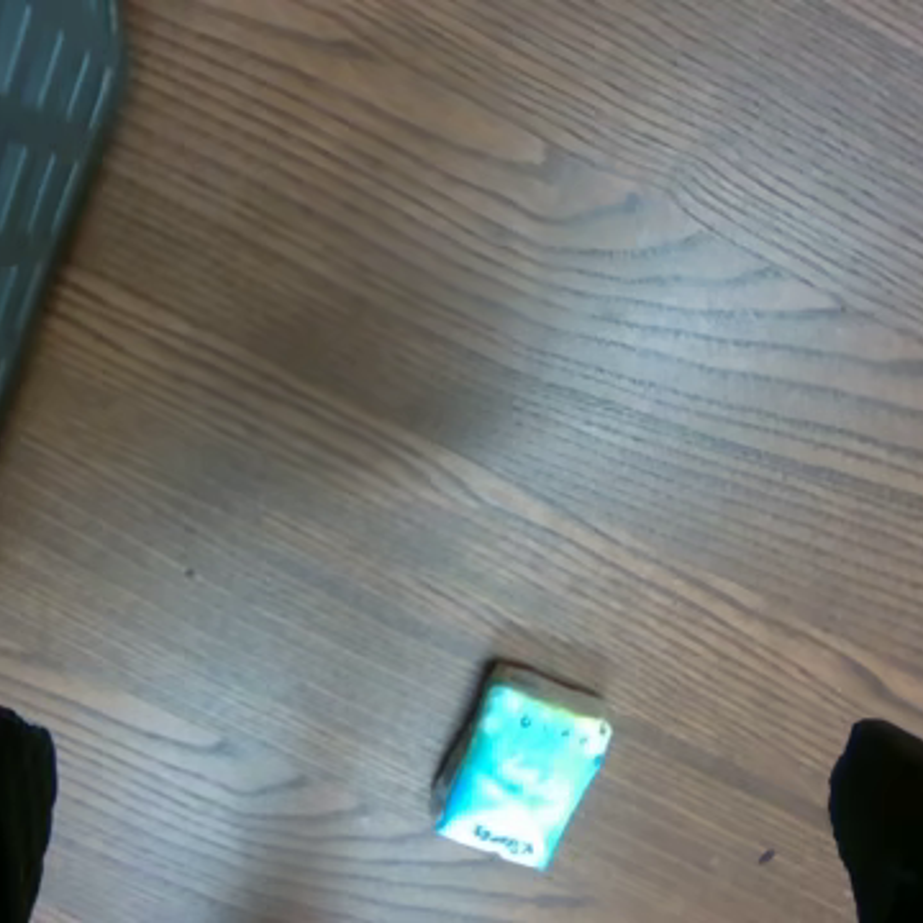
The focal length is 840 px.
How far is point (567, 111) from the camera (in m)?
0.309
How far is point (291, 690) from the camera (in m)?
0.363
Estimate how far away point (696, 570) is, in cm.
34.9
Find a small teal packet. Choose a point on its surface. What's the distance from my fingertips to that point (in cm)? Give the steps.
Where the fingertips would meet: pixel (426, 758), depth ≈ 9.5 cm
Small teal packet: pixel (529, 747), depth ≈ 33.7 cm
Forward = object depth - fingertip depth = 33.7 - 9.5 = 24.2 cm
Right of the fingertips ≈ 3.9 cm
Down from the fingertips ≈ 8.1 cm
Distance = √(forward² + right² + down²) = √(24.2² + 3.9² + 8.1²) = 25.8 cm
